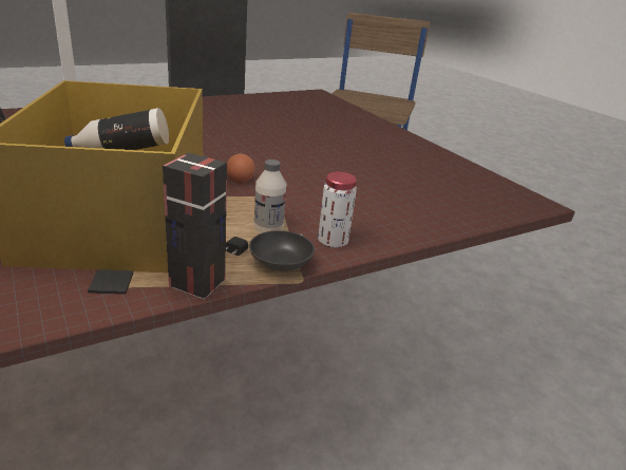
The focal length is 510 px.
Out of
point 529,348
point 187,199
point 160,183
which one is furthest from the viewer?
point 529,348

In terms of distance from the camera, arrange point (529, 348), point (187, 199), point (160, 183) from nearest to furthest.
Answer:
point (187, 199) < point (160, 183) < point (529, 348)

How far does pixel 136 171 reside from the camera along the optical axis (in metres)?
0.775

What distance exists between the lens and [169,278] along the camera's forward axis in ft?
2.718

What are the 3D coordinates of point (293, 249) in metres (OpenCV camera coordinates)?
(-0.037, 0.028, 0.964)

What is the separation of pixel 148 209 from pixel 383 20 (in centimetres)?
218.2

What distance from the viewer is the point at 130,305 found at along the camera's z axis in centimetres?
78.5

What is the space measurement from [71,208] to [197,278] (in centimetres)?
23.3

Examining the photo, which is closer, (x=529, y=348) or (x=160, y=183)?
(x=160, y=183)

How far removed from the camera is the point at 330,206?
3.140 feet

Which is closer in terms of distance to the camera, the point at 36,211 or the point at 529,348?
the point at 36,211

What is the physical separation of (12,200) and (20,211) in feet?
0.073

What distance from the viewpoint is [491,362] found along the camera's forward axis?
5.562ft

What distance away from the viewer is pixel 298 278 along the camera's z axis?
89.9 cm

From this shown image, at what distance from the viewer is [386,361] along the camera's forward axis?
1.645 metres

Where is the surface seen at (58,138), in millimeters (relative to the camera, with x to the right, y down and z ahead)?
(-538, -203, 1045)

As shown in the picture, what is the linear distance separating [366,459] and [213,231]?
843 millimetres

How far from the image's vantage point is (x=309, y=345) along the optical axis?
65.73 inches

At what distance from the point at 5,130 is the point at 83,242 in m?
0.227

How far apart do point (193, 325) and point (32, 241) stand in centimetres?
92.5

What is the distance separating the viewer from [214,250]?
2.643 feet

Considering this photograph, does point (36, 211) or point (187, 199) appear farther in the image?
point (36, 211)

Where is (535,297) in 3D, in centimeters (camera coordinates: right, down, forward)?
(87.4, 24.5, 205.9)
